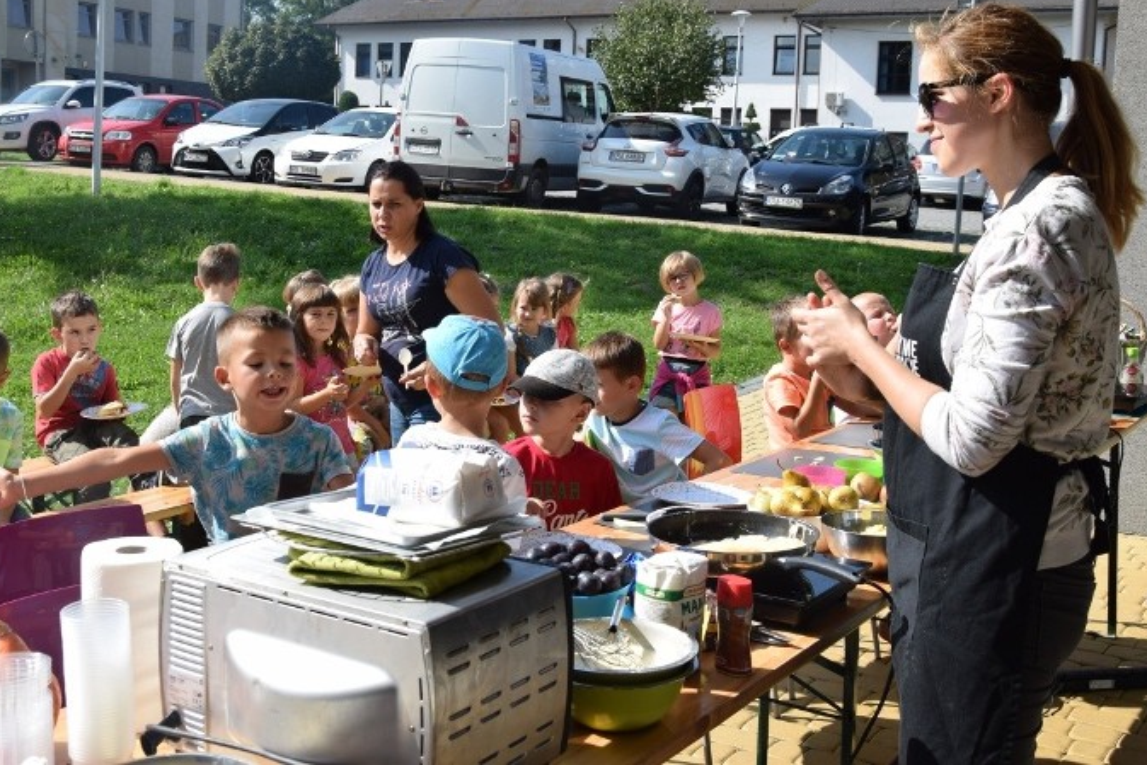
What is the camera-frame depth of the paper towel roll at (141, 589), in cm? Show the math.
Edges: (161, 537), (137, 733)
True size across the view ~ 34.7 cm
Apparent size = sqrt((161 - 137)**2 + (733 - 537)**2) = 197 px
Focal length ~ 1330 px
Depth = focal length * true size / apparent size = 1330 * 34.7 / 197 = 234.3 cm
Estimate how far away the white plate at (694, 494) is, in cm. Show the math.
Edges: (652, 491), (749, 497)
True size across the view ~ 29.7 cm
Apparent size = sqrt((749 - 652)**2 + (497 - 491)**2) = 97 px
Depth = focal length * true size / apparent size = 1330 * 29.7 / 97 = 407.2 cm
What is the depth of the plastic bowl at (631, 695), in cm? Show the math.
Edges: (573, 684), (695, 671)
True size across the view ~ 21.6 cm
Apparent size = sqrt((695 - 573)**2 + (684 - 671)**2) = 123 px
Depth = focal length * true size / apparent size = 1330 * 21.6 / 123 = 233.6 cm
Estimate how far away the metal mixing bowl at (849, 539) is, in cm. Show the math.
Edges: (879, 509), (879, 577)
True size across the view ~ 17.7 cm
Apparent size = 577 - 509 = 68 px
Depth = focal length * true size / apparent size = 1330 * 17.7 / 68 = 346.2 cm
